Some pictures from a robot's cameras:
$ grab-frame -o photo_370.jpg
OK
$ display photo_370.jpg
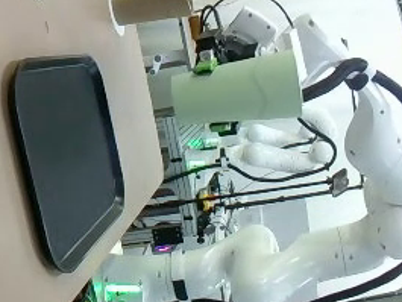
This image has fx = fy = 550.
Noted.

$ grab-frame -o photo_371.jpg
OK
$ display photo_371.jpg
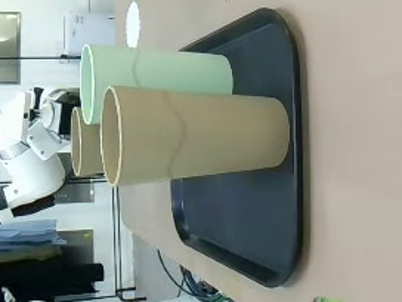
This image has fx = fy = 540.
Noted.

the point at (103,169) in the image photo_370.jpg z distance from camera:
853 millimetres
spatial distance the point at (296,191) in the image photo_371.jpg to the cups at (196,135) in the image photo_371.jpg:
100 millimetres
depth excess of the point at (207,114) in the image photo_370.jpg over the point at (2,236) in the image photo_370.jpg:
181 millimetres
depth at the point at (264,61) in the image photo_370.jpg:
684 millimetres
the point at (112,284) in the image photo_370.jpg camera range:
1130 millimetres
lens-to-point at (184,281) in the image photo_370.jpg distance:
1158 millimetres
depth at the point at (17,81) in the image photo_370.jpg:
577 millimetres
